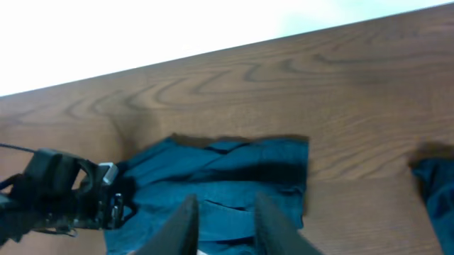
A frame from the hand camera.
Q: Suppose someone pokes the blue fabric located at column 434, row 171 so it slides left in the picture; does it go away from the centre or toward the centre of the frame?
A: toward the centre
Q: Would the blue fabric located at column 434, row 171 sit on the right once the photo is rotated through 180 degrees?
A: no
